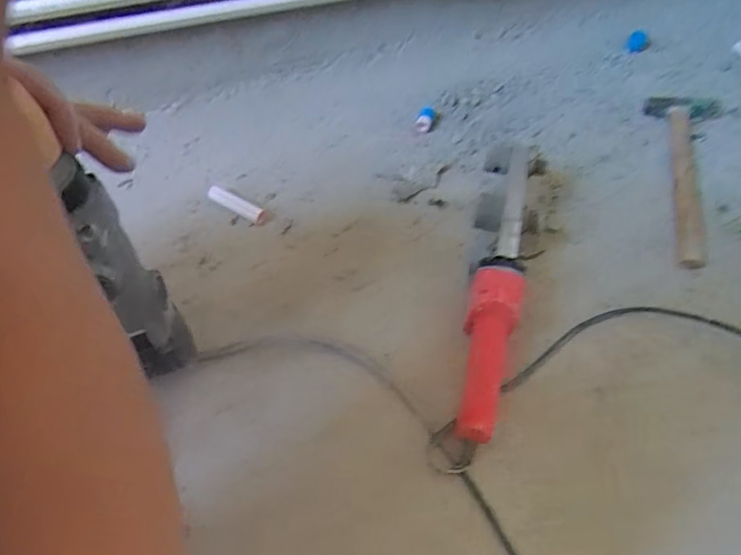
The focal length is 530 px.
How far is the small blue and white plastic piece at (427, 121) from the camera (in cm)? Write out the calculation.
Opposite edges: (431, 107), (421, 133)
Real size ≈ 3.9 cm
Size in the image = √((431 − 421)² + (133 − 107)²) = 28 px
Depth = focal length × real size / size in the image = 530 × 3.9 / 28 = 73.8 cm
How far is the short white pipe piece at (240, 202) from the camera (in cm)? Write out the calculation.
Opposite edges: (208, 189), (264, 219)
Real size ≈ 8.1 cm
Size in the image = √((264 − 208)² + (219 − 189)²) = 64 px
Depth = focal length × real size / size in the image = 530 × 8.1 / 64 = 67.1 cm
